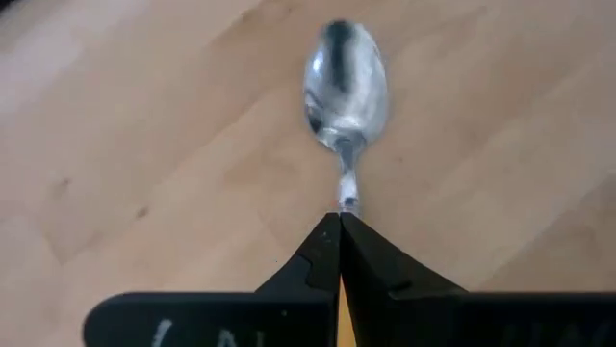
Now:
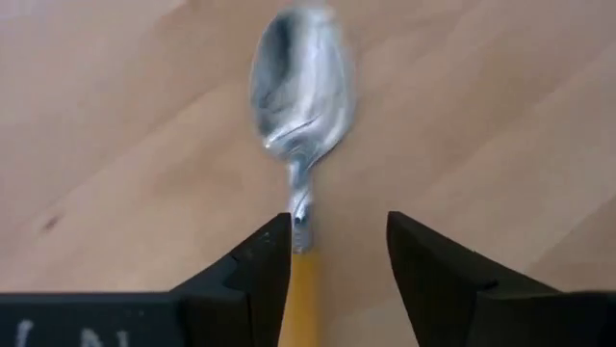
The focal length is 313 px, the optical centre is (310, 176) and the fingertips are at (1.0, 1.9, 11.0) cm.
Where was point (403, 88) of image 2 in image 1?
[430, 84]
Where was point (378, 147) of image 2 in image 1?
[413, 137]
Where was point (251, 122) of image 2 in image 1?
[304, 118]
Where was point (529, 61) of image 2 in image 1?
[537, 58]
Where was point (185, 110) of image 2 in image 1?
[247, 111]
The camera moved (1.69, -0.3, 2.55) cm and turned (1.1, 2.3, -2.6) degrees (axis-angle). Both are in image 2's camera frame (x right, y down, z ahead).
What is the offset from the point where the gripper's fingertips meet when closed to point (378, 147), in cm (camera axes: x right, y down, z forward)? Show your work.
In image 1: (413, 137)
Lens distortion: small
With the camera's turn undone = (413, 137) rotated by (-1.1, -2.3, 2.6) degrees = (401, 148)
Shift in x = 401 − 378 = 23 px
Pixels from centre = 401 − 310 = 91 px
Depth = (focal length × move right − pixels from centre × move ahead) ÷ shift = (313 × 1.69 − 91 × 2.55) ÷ 23 = (528.97 − 232.05) ÷ 23 = 296.92 ÷ 23 = 12.9 cm
Right of the camera = (x − centre x) × depth ÷ focal length = (378 − 310) × 12.9 ÷ 313 = 2.8 cm
Down from the camera = (y − centre y) × depth ÷ focal length = (147 − 176) × 12.9 ÷ 313 = -1.2 cm
Offset = (right, down, depth) − fingertips = (2.8, -1.2, 12.9) − (1.0, 1.9, 11.0) = (1.8, -3.1, 1.9) cm
Between the fingers? no
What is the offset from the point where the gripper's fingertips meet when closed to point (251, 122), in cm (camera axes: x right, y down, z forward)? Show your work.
In image 1: (304, 118)
Lens distortion: small
With the camera's turn undone = (304, 118) rotated by (-1.1, -2.3, 2.6) degrees = (294, 124)
Shift in x = 294 − 251 = 43 px
Pixels from centre = 294 − 310 = -16 px
Depth = (focal length × move right − pixels from centre × move ahead) ÷ shift = (313 × 1.69 − (-16) × 2.55) ÷ 43 = (528.97 − (-40.8)) ÷ 43 = 569.77 ÷ 43 = 13.3 cm
Right of the camera = (x − centre x) × depth ÷ focal length = (251 − 310) × 13.3 ÷ 313 = -2.5 cm
Down from the camera = (y − centre y) × depth ÷ focal length = (122 − 176) × 13.3 ÷ 313 = -2.3 cm
Offset = (right, down, depth) − fingertips = (-2.5, -2.3, 13.3) − (1.0, 1.9, 11.0) = (-3.5, -4.2, 2.3) cm
Between the fingers? no
